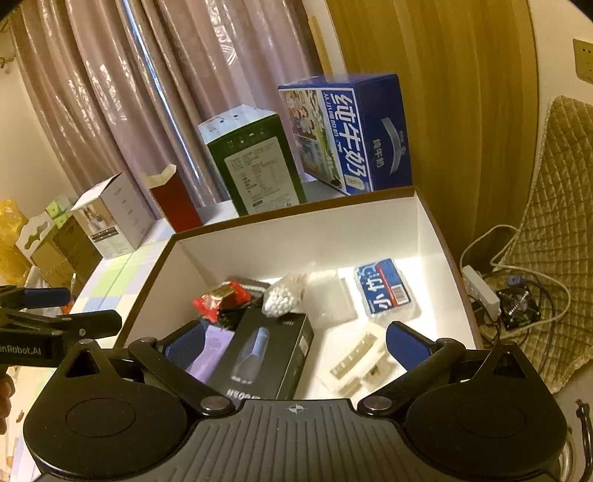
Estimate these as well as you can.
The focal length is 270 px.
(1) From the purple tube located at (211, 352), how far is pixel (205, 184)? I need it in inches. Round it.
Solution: 53 in
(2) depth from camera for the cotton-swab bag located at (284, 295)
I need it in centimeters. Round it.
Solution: 30 cm
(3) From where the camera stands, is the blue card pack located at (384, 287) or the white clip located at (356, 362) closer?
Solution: the white clip
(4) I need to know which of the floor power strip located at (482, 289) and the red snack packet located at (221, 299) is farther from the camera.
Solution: the floor power strip
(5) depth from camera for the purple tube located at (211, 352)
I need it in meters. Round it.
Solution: 0.32 m
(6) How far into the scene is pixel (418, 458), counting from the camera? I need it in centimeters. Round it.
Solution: 4 cm
